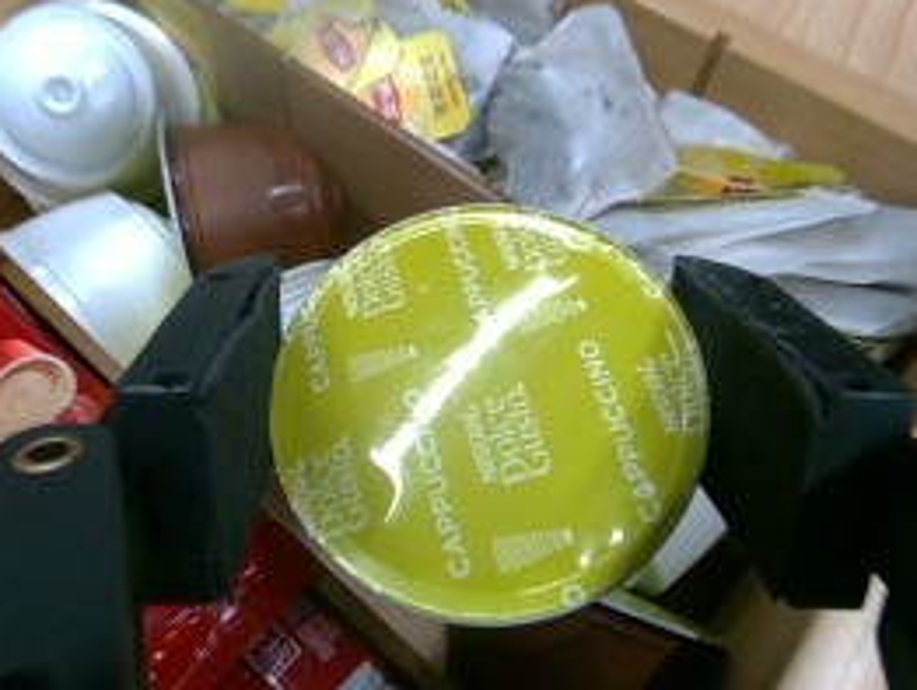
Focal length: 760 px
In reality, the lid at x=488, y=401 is 1.8 inches wide.
